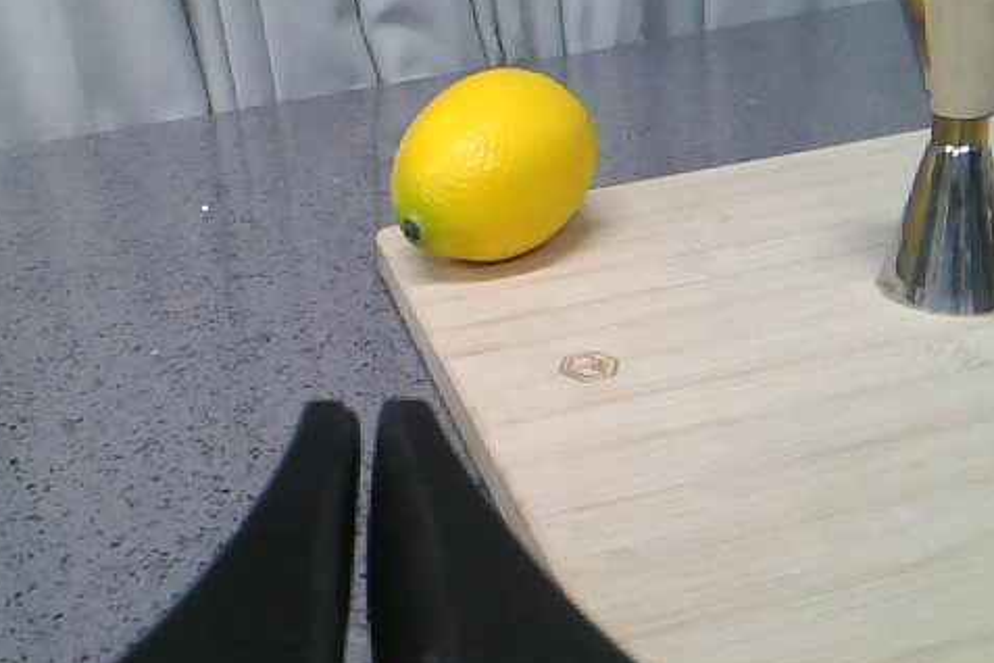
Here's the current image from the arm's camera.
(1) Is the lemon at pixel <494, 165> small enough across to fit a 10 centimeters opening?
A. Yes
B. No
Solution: A.
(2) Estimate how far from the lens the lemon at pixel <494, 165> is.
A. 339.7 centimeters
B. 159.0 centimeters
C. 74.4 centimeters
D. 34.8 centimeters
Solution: D.
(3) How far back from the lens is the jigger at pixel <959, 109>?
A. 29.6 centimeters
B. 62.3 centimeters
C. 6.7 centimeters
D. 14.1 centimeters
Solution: A.
